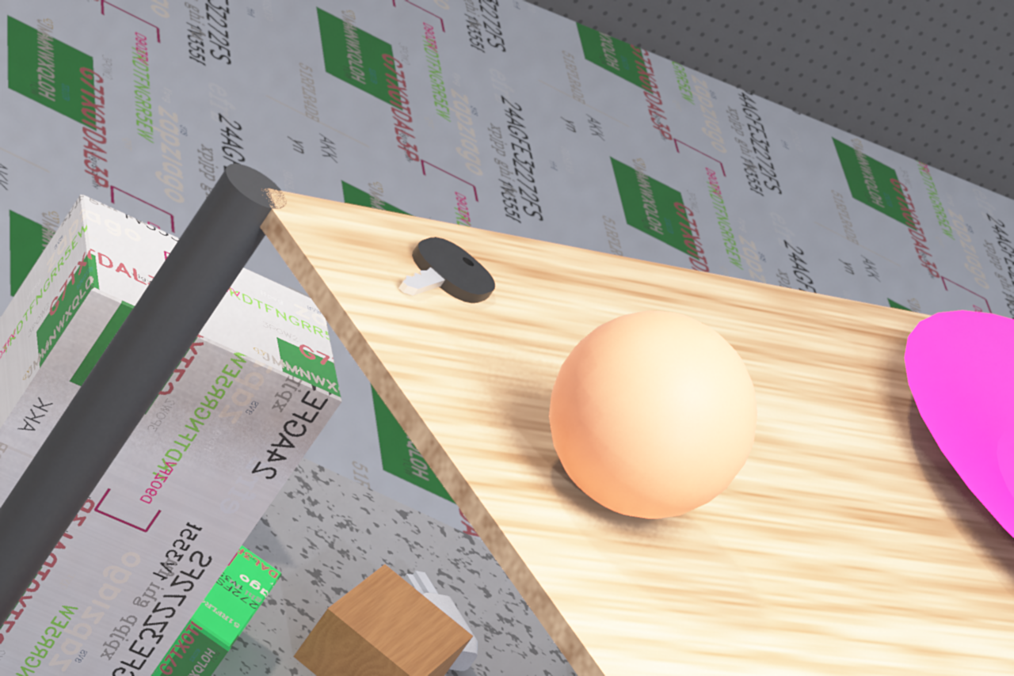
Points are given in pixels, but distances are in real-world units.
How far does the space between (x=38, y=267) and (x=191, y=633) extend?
0.179 meters

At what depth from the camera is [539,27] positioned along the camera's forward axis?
4.881 meters

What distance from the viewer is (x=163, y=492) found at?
4.773 ft

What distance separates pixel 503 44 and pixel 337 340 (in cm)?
89.4

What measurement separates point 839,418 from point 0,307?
7.795 ft

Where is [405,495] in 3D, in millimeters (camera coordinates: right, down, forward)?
(-89, 139, 3789)

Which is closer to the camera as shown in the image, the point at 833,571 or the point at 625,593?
the point at 625,593

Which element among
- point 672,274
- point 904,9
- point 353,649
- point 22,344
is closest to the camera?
point 672,274

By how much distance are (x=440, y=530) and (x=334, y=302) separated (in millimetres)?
620

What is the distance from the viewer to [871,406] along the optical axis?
1.351m

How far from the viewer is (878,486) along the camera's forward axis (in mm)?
1305

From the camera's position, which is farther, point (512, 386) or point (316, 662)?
point (316, 662)

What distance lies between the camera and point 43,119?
397.7cm

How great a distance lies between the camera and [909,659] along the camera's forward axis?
1.220 m

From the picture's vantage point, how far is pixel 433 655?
1.665 meters

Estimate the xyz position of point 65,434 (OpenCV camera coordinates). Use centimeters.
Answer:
(-12.8, 2.8, 125.4)

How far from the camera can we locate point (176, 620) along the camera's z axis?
148.5 cm
